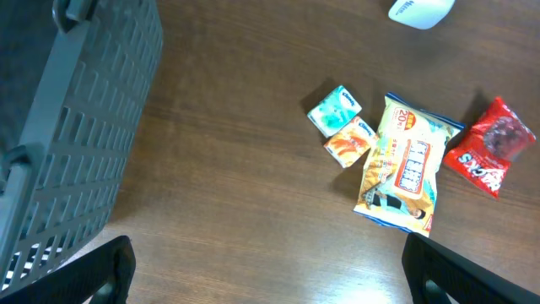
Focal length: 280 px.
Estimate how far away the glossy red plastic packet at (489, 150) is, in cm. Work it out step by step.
True span ≈ 14.6 cm
Edges: (469, 179), (515, 114)
Span in the image = √((515 − 469)² + (179 − 114)²) = 80 px
Distance = focal length × true span / span in the image = 280 × 14.6 / 80 = 51.1 cm
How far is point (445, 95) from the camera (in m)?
0.51
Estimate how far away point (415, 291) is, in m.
0.09
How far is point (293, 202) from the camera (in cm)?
45.8
